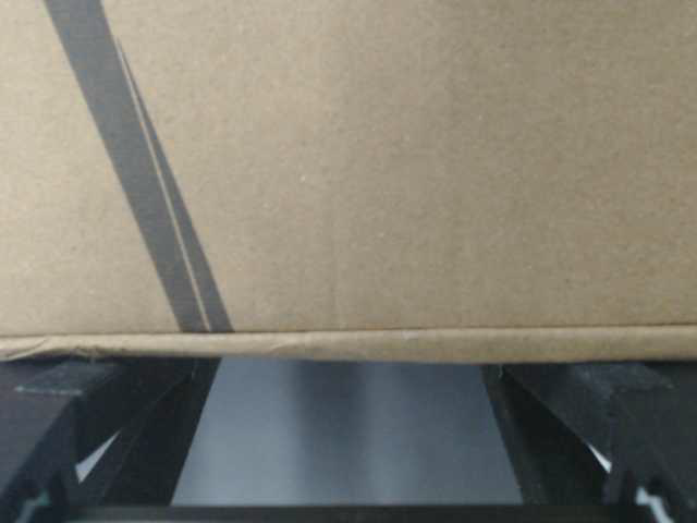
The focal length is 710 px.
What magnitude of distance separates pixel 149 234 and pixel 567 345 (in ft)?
0.184

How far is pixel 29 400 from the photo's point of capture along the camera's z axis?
0.085 metres

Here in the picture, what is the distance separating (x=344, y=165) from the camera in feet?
0.277

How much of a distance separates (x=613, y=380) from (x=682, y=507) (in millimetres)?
18

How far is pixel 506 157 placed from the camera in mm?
83

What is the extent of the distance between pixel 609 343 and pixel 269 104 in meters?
0.053

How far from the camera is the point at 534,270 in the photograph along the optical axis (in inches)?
3.50

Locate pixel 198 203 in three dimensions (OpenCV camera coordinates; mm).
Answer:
(-18, -8, 88)

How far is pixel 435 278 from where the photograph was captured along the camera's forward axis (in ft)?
0.295

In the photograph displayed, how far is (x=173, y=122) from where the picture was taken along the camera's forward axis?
0.084 metres

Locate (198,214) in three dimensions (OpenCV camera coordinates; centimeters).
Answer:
(-1.8, -0.7, 8.8)

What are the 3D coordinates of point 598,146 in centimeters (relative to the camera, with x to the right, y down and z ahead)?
(2.9, -1.4, 8.2)

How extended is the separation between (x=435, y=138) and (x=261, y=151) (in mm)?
21

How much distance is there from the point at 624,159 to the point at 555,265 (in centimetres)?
1.5

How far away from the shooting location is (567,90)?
0.079 metres

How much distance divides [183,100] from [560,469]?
8.4cm

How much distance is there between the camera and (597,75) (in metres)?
0.078

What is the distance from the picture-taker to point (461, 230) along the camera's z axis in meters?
0.087
